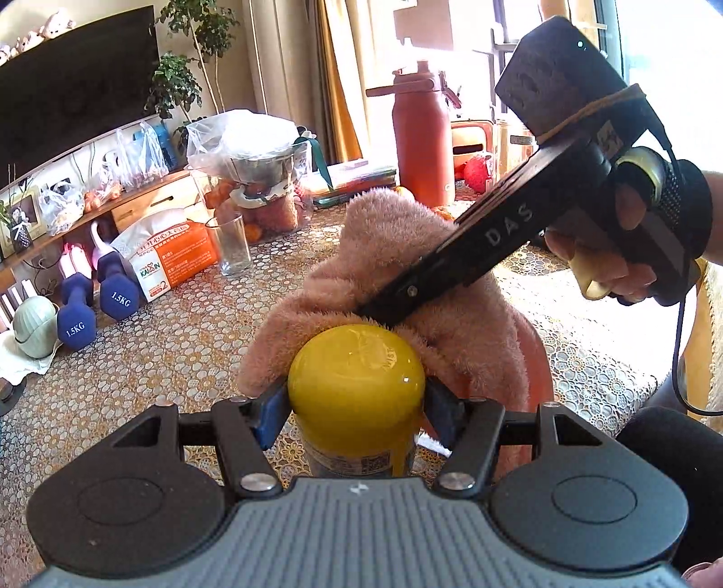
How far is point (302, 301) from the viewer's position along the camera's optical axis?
0.529 feet

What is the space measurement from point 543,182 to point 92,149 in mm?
1975

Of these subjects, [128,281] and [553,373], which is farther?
[128,281]

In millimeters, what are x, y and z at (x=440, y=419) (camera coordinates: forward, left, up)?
(108, -28, -40)

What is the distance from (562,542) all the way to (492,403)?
0.06 meters

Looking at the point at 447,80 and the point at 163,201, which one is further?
the point at 163,201

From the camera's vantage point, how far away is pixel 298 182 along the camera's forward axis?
0.54 metres

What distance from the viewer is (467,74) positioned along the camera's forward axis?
203.1 cm

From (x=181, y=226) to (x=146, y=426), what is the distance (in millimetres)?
442

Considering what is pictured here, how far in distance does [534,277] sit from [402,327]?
286 millimetres

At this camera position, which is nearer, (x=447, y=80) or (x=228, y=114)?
(x=228, y=114)

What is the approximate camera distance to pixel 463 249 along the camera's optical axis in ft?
0.43

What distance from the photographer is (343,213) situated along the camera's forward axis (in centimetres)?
59.3

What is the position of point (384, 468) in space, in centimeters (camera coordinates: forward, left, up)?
(12.6, -1.1, -6.8)

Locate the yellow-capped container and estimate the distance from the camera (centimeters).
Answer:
(356,385), 11.7 centimeters

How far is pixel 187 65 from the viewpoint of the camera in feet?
4.03

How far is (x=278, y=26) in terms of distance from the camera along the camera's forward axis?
1.23 m

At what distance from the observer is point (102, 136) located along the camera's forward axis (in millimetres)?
1188

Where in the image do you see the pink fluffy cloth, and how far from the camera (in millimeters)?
[398,253], 159 millimeters
